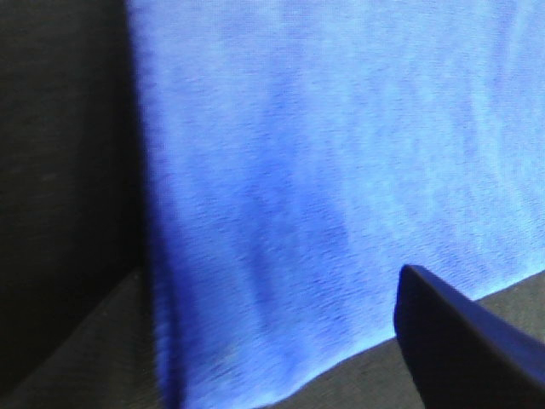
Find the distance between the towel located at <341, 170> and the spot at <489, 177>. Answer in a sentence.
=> The towel located at <341, 170> and the spot at <489, 177> sit about 8.9 cm from each other.
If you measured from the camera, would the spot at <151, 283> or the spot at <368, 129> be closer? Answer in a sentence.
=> The spot at <151, 283> and the spot at <368, 129> differ in depth, and the closer of them is the spot at <151, 283>.
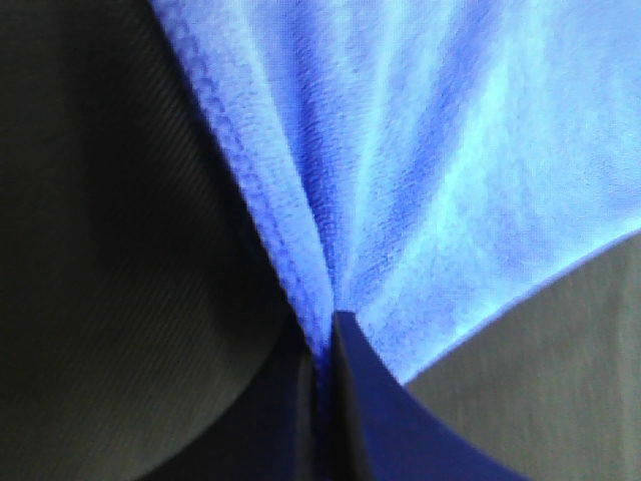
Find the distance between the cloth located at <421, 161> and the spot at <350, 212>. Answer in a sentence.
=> The cloth located at <421, 161> and the spot at <350, 212> sit about 3.4 cm from each other.
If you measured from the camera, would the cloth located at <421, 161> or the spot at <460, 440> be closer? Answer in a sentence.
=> The cloth located at <421, 161> and the spot at <460, 440> differ in depth, and the closer of them is the spot at <460, 440>.
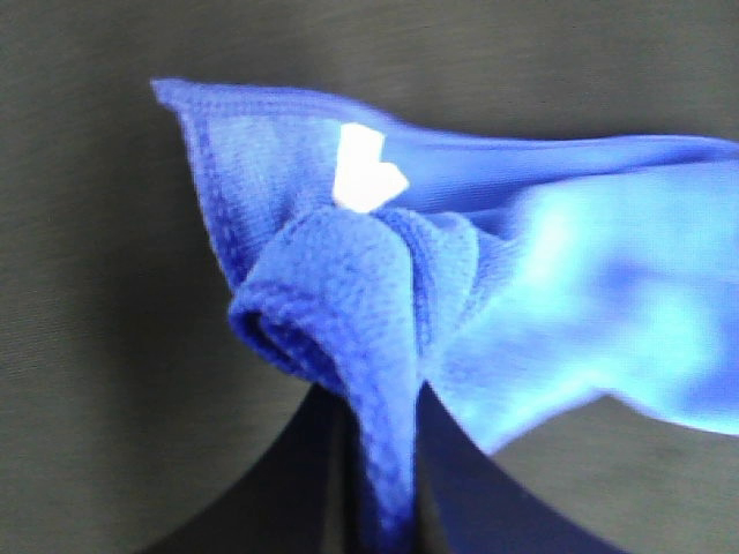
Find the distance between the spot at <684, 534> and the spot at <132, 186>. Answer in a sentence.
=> The spot at <684, 534> and the spot at <132, 186> sit about 34.9 cm from each other.
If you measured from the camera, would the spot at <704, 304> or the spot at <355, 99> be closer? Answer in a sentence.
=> The spot at <704, 304> and the spot at <355, 99> differ in depth, and the closer of them is the spot at <355, 99>.
